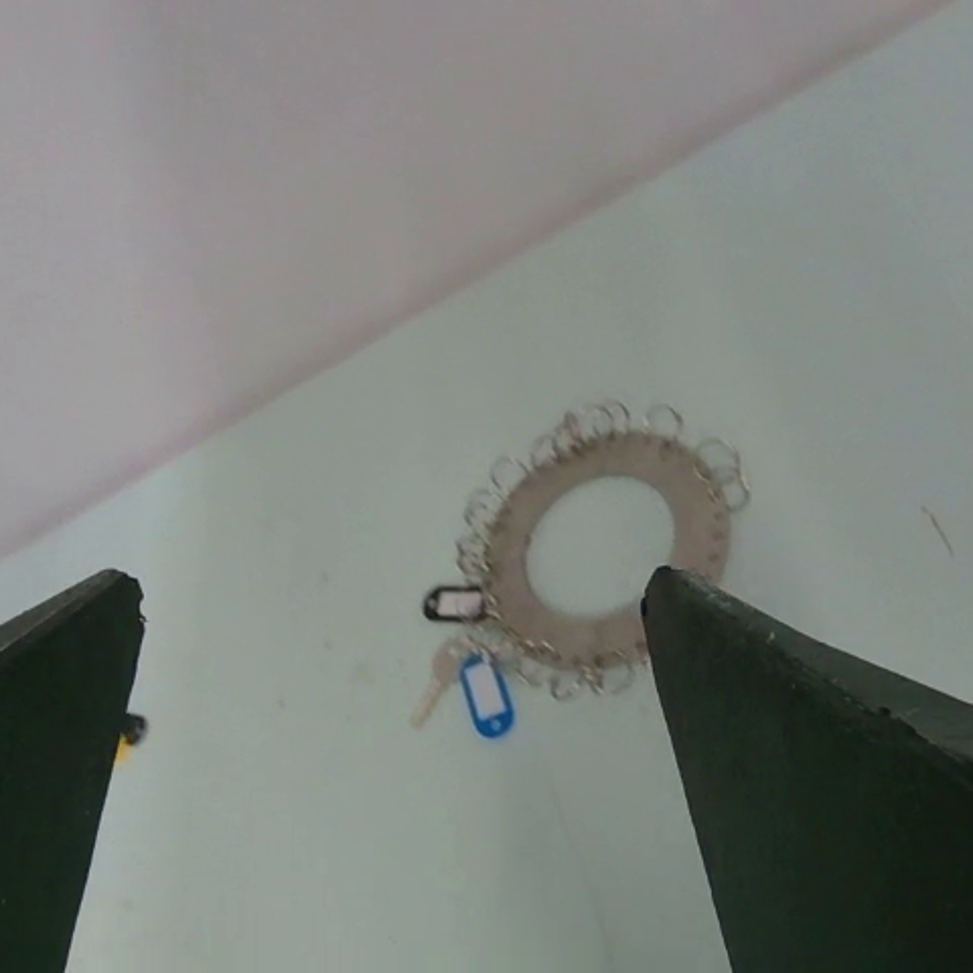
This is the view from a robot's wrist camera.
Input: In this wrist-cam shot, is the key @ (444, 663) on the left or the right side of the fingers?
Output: right
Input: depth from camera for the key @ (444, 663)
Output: roughly 19.3in
